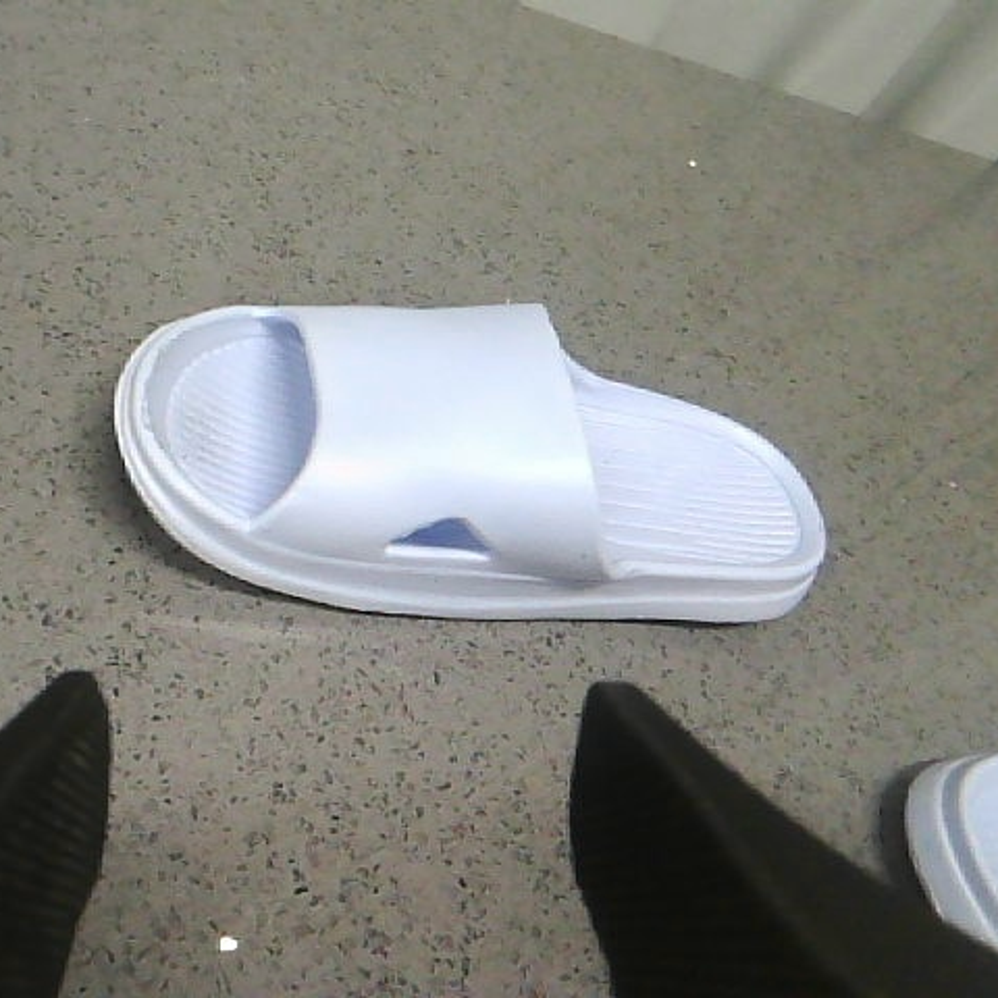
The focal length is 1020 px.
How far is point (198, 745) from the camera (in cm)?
25.1
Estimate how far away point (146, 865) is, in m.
0.23
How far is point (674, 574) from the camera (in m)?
0.31
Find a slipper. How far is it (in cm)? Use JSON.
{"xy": [423, 462], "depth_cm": 27.2}
